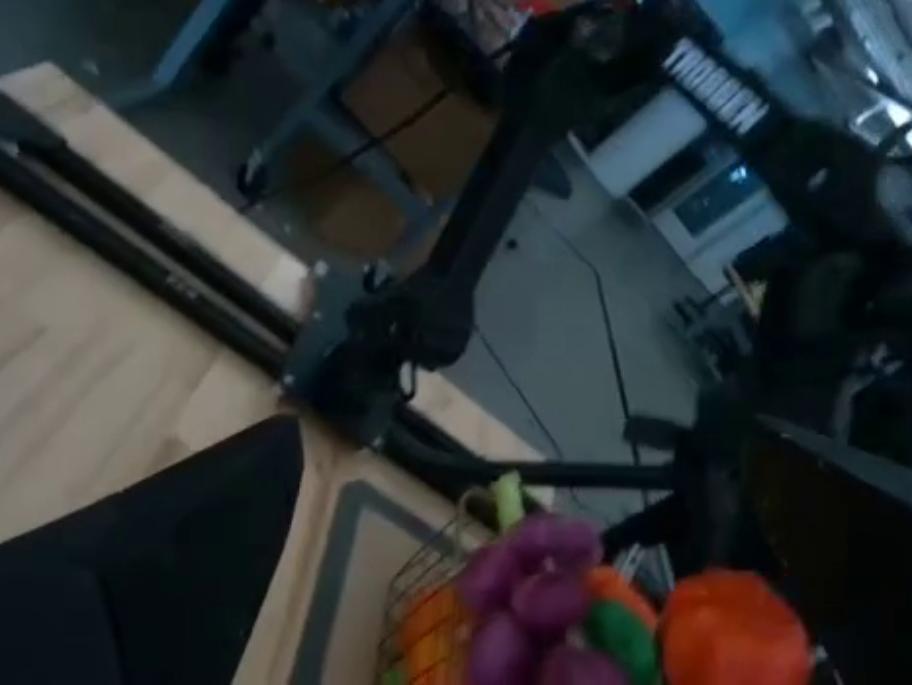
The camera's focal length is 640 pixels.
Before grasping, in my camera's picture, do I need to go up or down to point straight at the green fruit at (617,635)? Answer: Down
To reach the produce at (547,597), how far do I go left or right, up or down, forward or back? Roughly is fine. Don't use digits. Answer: Right by thirty-two millimetres, then down by two hundred twenty-three millimetres, then forward by two hundred ten millimetres
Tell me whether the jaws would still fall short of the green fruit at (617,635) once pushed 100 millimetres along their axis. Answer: Yes
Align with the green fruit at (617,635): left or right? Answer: Right
